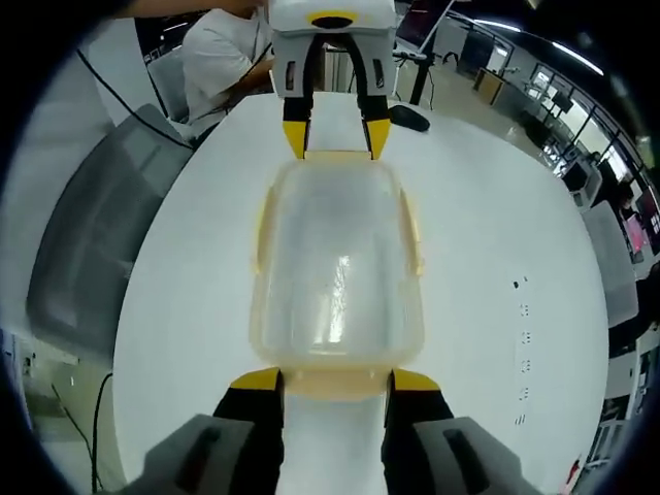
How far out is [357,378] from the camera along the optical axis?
0.107m

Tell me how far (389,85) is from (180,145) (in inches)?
16.36

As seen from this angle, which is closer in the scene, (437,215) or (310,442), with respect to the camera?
(310,442)

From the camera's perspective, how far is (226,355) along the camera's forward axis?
0.201 meters

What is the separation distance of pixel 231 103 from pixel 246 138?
1.413ft

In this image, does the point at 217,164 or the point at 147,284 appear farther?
the point at 217,164

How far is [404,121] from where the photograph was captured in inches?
14.87

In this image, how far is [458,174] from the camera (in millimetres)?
330

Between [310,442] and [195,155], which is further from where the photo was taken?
[195,155]

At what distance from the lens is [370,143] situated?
17.4cm

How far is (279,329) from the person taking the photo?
174 mm

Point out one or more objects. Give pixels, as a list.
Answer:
- grey chair (93, 248)

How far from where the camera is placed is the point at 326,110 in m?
0.398

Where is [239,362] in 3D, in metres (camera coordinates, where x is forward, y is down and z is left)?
(0.199, 0.107, 0.098)

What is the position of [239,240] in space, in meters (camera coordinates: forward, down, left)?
(0.258, -0.027, 0.117)

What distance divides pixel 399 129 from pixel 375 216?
0.998 feet

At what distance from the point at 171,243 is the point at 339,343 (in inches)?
10.67

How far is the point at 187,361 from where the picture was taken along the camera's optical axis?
0.193 metres
